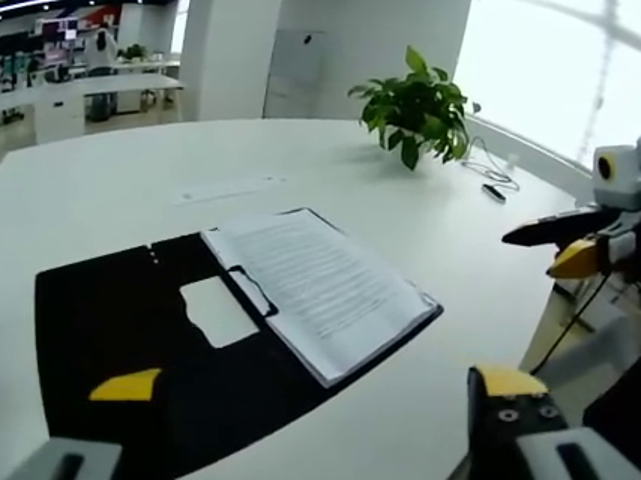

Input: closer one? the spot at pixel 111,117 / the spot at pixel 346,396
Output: The spot at pixel 346,396
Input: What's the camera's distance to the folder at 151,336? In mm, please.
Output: 295 millimeters
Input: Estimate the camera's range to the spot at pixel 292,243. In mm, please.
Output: 481 millimeters
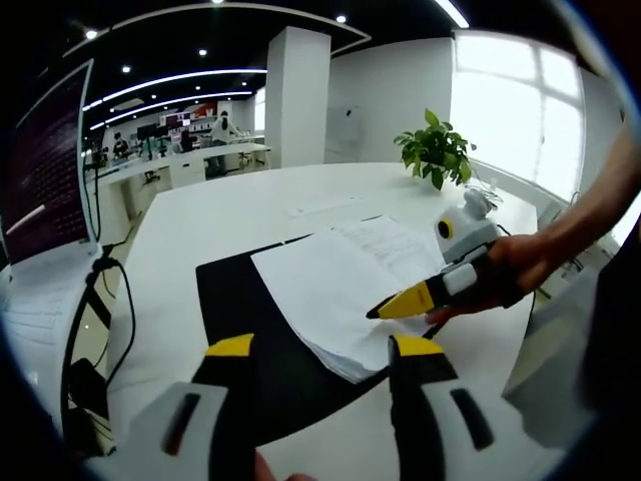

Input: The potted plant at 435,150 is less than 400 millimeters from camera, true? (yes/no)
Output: No
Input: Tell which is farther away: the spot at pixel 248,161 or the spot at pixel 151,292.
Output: The spot at pixel 248,161
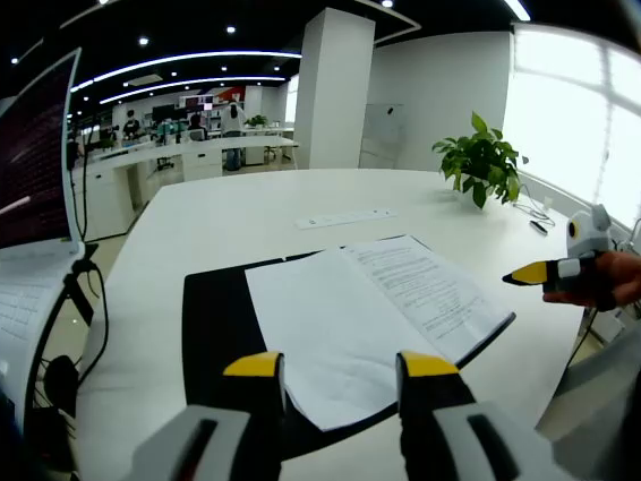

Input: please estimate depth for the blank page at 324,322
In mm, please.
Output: 301 millimeters
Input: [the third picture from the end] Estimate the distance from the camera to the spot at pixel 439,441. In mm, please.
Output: 251 millimeters
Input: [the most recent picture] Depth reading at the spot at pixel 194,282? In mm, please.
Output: 360 millimeters
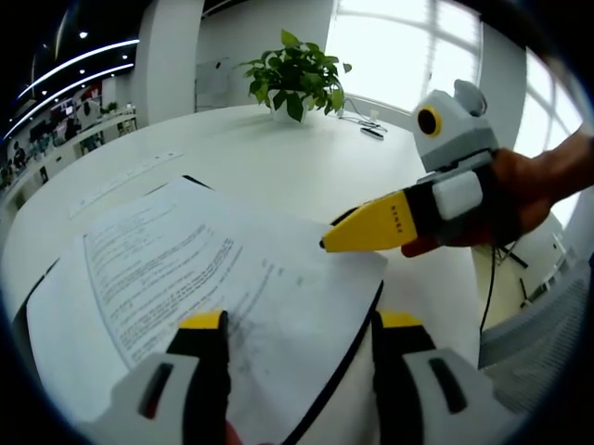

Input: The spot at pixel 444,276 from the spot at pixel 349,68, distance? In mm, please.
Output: 760 millimeters
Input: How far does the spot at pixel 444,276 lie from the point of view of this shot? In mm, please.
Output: 179 millimeters
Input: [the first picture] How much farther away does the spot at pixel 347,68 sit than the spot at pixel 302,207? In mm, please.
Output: 2201 millimeters
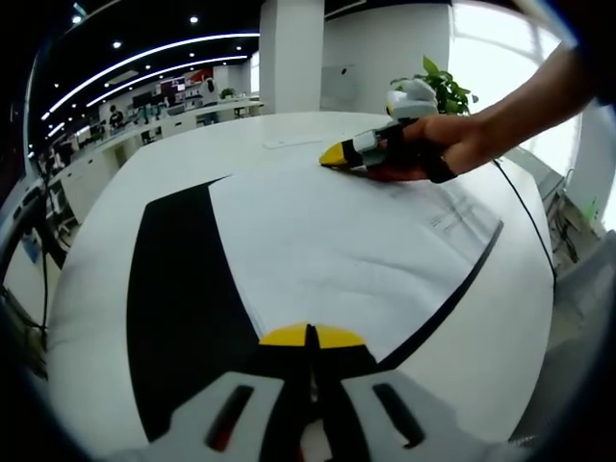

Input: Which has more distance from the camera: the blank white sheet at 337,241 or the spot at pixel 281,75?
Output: The spot at pixel 281,75
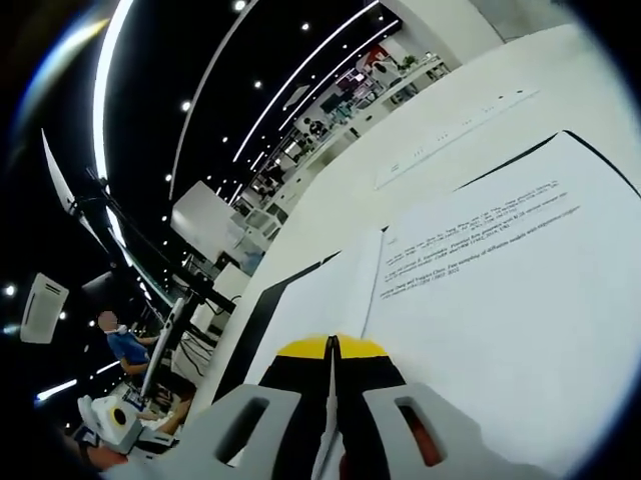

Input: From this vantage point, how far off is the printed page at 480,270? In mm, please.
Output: 89 millimeters
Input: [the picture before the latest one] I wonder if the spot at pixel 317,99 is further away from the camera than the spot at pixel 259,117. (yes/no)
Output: Yes
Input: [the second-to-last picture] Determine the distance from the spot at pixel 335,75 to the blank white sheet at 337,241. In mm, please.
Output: 3650 millimeters
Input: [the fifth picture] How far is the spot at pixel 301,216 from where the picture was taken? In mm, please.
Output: 211 millimeters
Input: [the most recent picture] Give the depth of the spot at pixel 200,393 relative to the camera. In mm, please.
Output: 315 millimeters
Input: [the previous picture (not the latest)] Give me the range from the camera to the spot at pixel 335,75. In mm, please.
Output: 2673 millimeters
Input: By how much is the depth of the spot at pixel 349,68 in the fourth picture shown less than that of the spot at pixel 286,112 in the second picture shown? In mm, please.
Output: 1844 millimeters
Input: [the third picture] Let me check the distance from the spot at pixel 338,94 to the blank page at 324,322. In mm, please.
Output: 2915 millimeters
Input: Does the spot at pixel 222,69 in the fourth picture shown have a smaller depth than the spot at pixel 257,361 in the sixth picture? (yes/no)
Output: No
